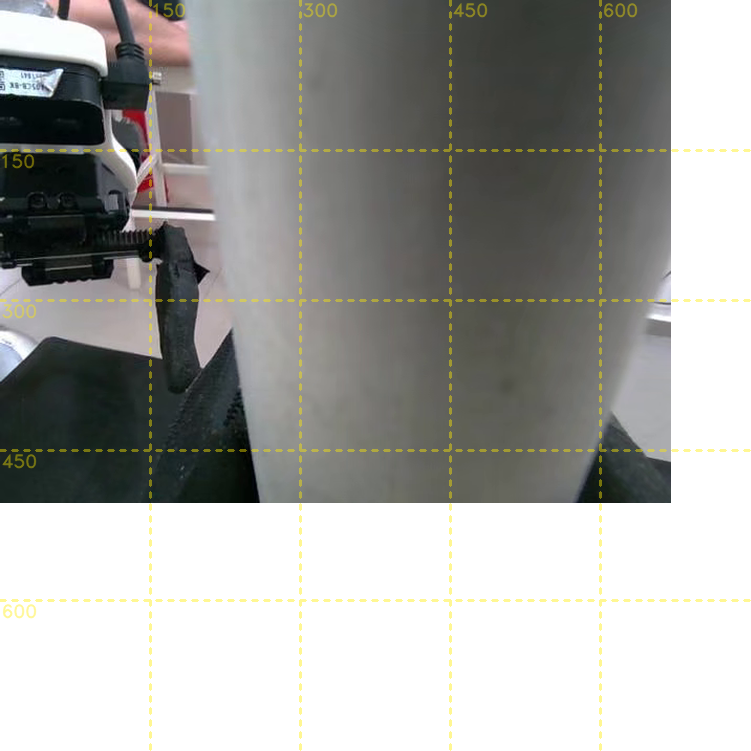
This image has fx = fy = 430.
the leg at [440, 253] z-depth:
5 centimeters.
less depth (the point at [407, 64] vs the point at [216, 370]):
The point at [407, 64].
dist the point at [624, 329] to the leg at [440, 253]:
3 centimeters.
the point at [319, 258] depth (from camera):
5 centimeters.
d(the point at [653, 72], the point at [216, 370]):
7 centimeters.
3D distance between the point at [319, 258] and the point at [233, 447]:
4 centimeters.
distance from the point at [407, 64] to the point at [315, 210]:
2 centimeters.
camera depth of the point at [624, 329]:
5 centimeters.
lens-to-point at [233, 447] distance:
6 centimeters.
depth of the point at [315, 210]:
5 centimeters.
